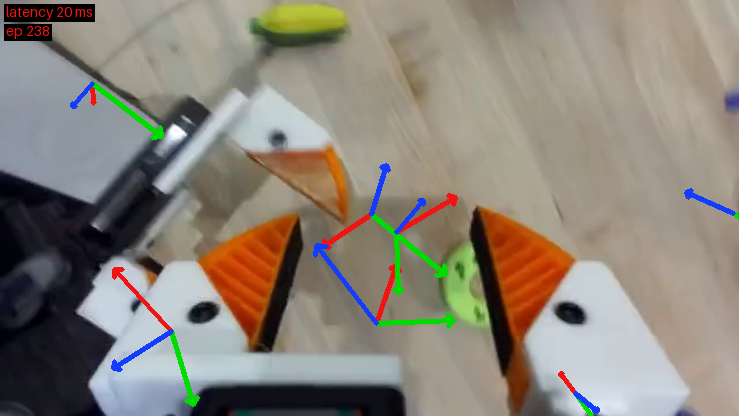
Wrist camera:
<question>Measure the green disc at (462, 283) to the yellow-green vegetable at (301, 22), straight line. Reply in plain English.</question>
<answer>Looks like 300 millimeters.</answer>
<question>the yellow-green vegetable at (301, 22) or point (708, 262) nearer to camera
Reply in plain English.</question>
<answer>Pretty sure it's the yellow-green vegetable at (301, 22).</answer>
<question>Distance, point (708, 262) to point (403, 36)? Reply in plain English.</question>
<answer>roughly 421 millimeters</answer>
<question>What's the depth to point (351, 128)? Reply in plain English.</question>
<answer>Close to 437 millimeters.</answer>
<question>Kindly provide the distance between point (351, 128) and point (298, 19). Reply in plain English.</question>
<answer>Around 115 millimeters, point to point.</answer>
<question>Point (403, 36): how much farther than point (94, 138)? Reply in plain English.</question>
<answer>The gap is 234 millimeters.</answer>
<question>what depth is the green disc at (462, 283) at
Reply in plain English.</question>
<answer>The depth is 430 millimeters.</answer>
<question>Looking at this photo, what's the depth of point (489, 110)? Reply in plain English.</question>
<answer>Somewhere near 450 millimeters.</answer>
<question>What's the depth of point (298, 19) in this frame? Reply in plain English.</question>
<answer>It's 399 millimeters away.</answer>
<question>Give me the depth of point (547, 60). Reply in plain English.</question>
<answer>Point (547, 60) sits about 454 millimeters away.</answer>
